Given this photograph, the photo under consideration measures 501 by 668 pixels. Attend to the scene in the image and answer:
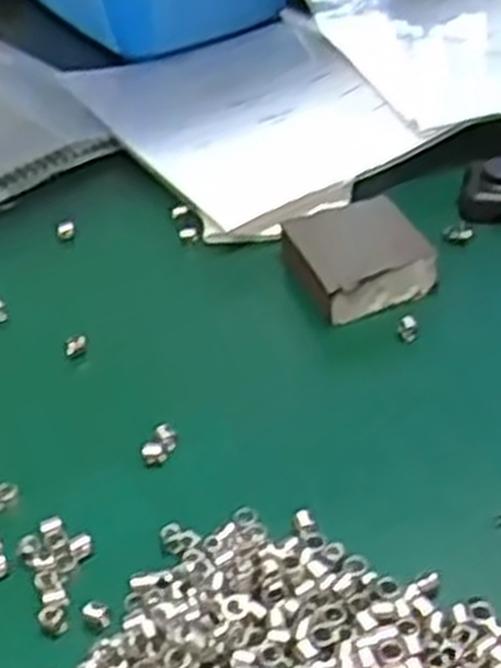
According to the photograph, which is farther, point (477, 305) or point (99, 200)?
point (99, 200)

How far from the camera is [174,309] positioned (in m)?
0.613

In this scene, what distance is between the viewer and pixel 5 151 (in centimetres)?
74.3

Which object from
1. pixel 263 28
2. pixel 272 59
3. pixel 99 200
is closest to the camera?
pixel 99 200

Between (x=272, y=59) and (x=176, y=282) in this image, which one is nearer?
(x=176, y=282)

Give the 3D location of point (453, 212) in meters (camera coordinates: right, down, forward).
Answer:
(0.134, -0.080, 0.679)

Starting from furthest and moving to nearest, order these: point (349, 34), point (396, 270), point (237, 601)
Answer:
point (349, 34), point (396, 270), point (237, 601)

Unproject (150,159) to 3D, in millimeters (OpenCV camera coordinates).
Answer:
(-71, -124, 751)

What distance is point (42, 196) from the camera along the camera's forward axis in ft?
2.382

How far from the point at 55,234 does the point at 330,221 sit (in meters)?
0.188

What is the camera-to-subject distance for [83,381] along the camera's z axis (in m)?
0.578

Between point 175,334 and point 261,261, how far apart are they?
8.1 cm

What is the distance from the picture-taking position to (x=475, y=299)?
58.9cm

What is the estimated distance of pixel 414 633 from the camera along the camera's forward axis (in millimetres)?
397

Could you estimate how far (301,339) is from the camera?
0.584m

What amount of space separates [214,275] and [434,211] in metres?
0.167

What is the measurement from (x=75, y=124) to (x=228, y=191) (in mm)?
158

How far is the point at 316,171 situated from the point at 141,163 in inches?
5.30

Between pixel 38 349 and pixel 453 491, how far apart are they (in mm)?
254

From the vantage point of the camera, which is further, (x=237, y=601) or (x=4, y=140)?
(x=4, y=140)

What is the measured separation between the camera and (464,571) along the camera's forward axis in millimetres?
458

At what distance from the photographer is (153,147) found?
77.5cm

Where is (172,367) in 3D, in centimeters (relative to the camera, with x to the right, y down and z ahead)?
(-4.3, 1.9, 57.8)
